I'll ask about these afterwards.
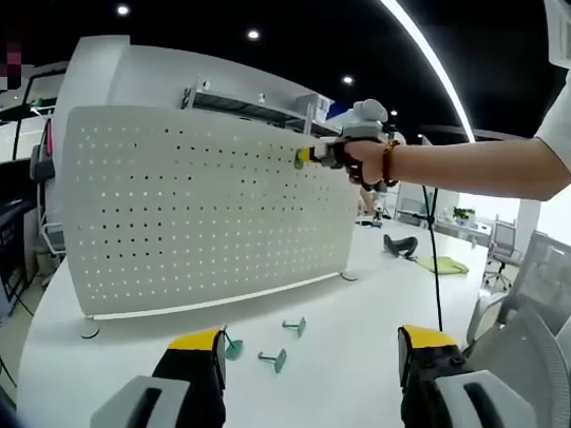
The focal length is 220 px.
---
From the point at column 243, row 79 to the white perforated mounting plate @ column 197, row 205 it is 302 centimetres.
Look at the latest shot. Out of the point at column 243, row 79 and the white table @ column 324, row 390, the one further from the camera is the point at column 243, row 79.
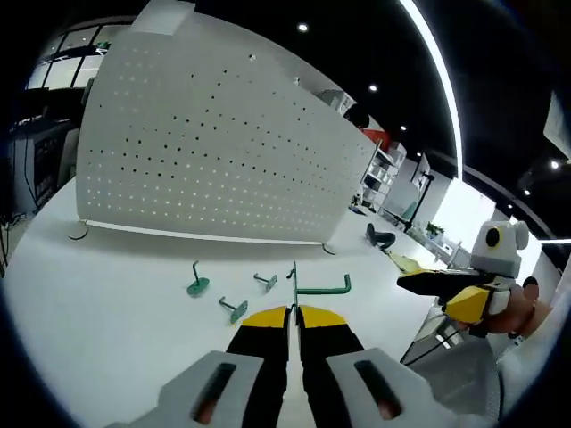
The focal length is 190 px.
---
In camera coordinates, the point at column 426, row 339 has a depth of 68 centimetres.
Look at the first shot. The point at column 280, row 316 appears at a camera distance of 42 centimetres.
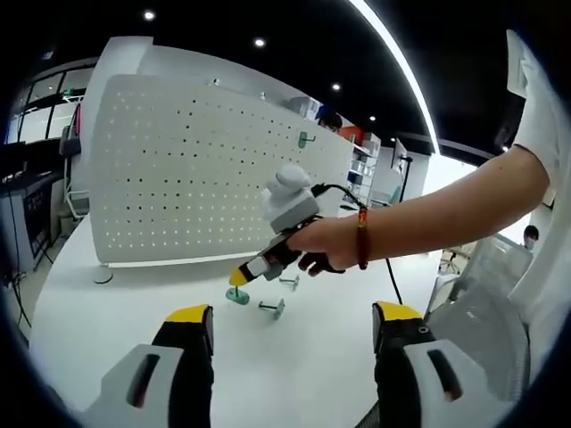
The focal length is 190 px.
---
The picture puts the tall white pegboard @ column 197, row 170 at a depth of 32 centimetres.
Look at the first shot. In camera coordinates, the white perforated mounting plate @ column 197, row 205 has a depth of 38 centimetres.
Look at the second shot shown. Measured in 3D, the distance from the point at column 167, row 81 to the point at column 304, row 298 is 47 centimetres.
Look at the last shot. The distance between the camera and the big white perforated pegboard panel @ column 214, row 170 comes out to 35 centimetres.
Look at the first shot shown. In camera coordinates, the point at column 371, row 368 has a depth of 28 centimetres.
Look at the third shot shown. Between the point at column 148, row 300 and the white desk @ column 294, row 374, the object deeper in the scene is the point at column 148, row 300.
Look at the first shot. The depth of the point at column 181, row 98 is 227 centimetres.
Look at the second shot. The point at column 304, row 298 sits 35 centimetres from the camera.
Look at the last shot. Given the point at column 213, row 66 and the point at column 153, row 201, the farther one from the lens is the point at column 213, row 66.
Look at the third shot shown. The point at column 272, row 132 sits 40 centimetres from the camera.
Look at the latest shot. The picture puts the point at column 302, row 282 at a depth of 41 centimetres.
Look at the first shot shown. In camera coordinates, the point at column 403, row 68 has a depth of 248 centimetres.
